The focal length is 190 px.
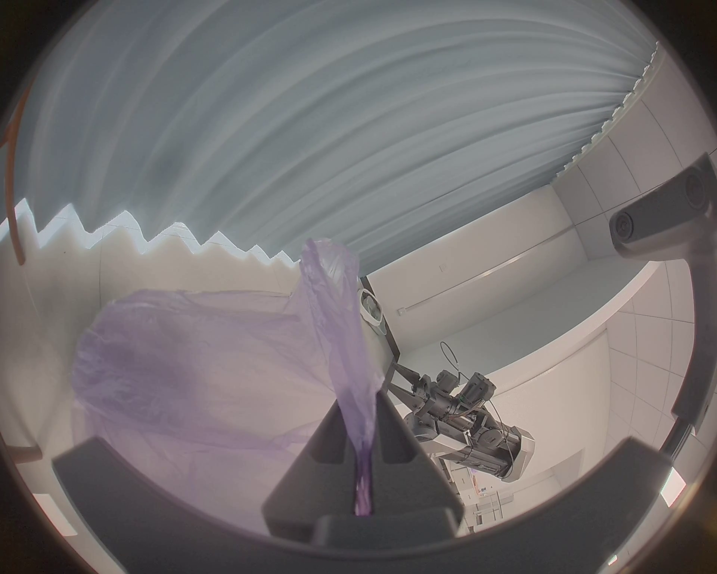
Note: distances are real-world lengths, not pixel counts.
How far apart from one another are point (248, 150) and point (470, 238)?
2017mm

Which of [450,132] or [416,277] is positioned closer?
[450,132]

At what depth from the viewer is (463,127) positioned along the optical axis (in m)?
0.525

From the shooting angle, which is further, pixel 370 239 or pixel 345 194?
pixel 370 239

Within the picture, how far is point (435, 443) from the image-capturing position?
0.298 metres

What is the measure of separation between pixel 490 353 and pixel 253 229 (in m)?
1.603

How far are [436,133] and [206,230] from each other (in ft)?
2.905

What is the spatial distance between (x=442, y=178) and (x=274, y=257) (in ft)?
3.194

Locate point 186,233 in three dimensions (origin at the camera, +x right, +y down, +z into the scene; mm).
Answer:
(-655, -207, 568)

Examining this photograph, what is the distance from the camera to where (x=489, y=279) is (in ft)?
5.832

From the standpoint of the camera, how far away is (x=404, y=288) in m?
2.076

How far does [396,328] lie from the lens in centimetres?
215.3

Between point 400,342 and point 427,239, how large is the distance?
116.4 cm

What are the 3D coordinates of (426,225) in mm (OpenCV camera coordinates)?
(522, -482, 1413)

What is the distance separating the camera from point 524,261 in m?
1.633

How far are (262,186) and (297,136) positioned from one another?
0.589 ft

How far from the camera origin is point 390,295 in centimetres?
213.3

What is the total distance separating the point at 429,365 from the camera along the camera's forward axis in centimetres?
154.8

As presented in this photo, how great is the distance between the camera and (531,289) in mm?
1616

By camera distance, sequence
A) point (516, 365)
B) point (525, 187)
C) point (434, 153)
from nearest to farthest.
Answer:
1. point (434, 153)
2. point (516, 365)
3. point (525, 187)

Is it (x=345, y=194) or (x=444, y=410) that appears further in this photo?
(x=345, y=194)

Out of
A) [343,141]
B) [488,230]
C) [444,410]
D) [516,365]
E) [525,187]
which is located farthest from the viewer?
[488,230]

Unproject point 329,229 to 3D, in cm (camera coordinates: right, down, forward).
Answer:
(-14.6, -29.5, 94.8)
